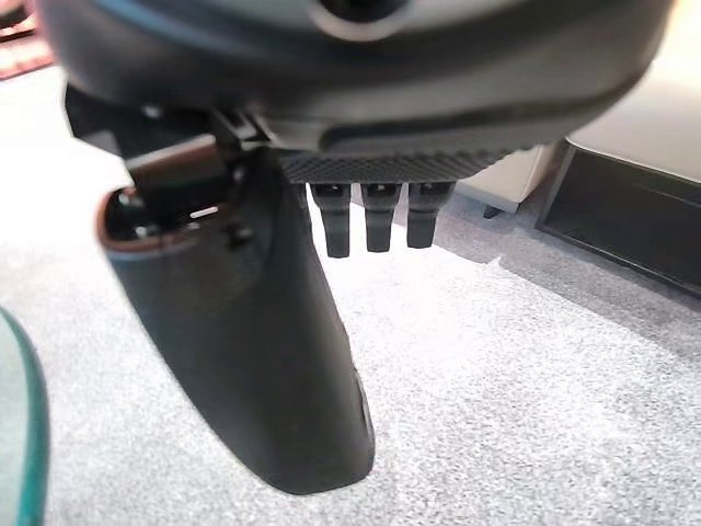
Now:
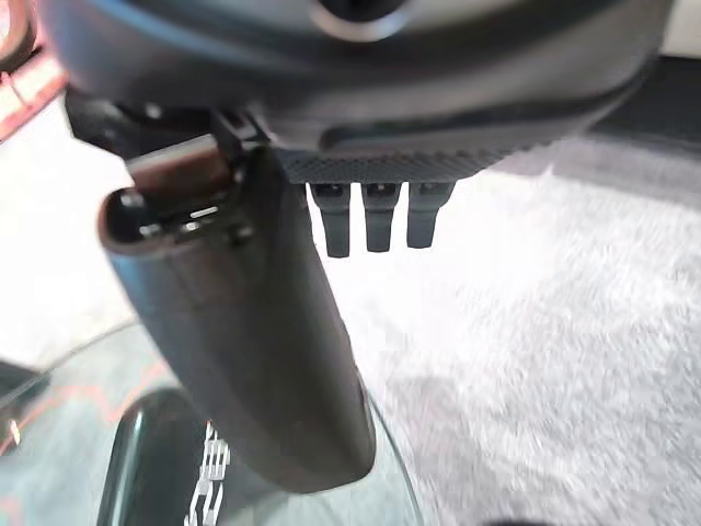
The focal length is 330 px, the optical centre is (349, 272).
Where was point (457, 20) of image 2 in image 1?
on the gripper
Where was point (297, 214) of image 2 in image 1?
on the gripper
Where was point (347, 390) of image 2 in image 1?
on the gripper
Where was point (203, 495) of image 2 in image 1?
out of view
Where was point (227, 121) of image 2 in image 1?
on the gripper
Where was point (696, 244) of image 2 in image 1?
[640, 374]
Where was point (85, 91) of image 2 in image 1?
on the gripper
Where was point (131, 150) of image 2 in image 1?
on the gripper
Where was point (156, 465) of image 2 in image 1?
out of view
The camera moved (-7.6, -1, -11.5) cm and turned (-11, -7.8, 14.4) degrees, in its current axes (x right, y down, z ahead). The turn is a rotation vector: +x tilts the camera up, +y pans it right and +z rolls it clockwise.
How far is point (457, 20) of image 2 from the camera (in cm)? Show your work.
Match in image 1: it moves with the camera, so can't triangulate
Estimated depth ≈ 4.4 cm
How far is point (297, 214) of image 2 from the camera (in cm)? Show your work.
Match in image 1: it moves with the camera, so can't triangulate
Estimated depth ≈ 7.1 cm
